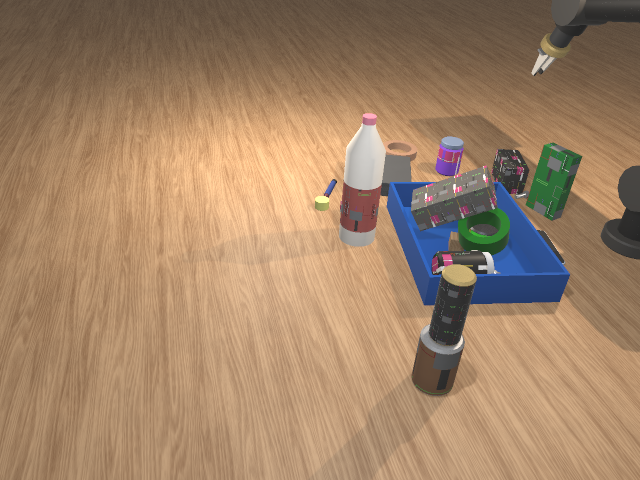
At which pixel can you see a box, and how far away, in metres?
(453, 198), 1.242 metres

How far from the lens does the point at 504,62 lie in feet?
8.77

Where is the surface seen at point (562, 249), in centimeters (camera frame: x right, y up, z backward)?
(59.6, -2.3, -135.9)

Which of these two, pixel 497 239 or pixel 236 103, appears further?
pixel 236 103

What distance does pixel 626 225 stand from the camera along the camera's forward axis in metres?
1.35

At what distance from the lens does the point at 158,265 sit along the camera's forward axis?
4.009ft

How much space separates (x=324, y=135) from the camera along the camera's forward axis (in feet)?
6.07

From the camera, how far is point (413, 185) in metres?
1.45

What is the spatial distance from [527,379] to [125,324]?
0.76 m

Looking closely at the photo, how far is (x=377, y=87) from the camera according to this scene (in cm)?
227.6

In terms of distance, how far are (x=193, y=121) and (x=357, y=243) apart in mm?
875

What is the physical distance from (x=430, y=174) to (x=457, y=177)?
0.35 meters

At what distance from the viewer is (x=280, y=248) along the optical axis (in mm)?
1300

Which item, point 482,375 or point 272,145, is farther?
point 272,145

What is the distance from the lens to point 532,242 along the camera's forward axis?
129.0 cm

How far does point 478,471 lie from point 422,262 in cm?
44.4

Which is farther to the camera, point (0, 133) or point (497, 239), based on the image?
point (0, 133)

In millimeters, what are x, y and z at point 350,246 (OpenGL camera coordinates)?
(73, -16, -1322)
